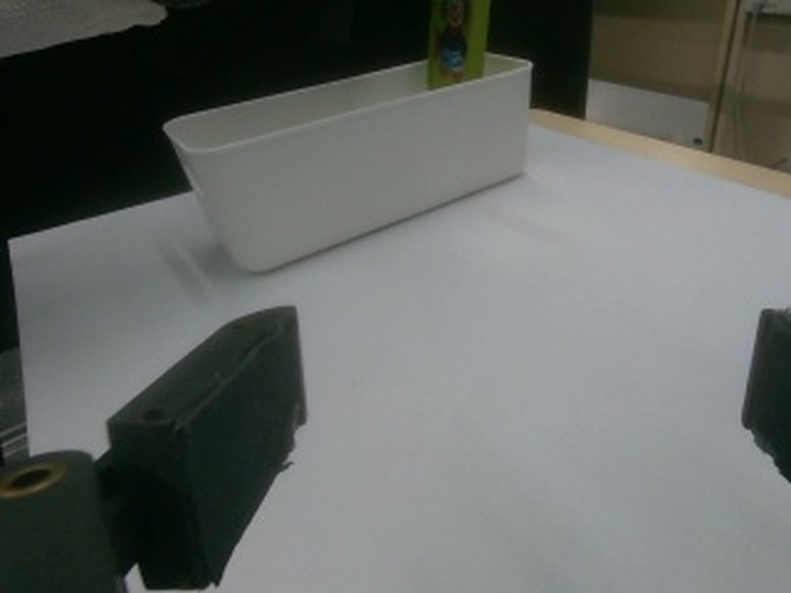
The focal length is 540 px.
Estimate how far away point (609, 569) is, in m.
0.195
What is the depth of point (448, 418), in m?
0.258
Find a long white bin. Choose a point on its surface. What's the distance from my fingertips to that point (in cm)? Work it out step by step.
Where the fingertips would meet: pixel (516, 327), depth ≈ 11.2 cm
Long white bin: pixel (320, 161), depth ≈ 35.9 cm
Forward = object depth − fingertip depth = 35.9 − 11.2 = 24.7 cm
Right of the fingertips ≈ -11.2 cm
Down from the fingertips ≈ -9.6 cm
Straight-line distance = √(forward² + right² + down²) = √(24.7² + (-11.2)² + (-9.6)²) = 28.8 cm
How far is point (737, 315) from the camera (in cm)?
30.7
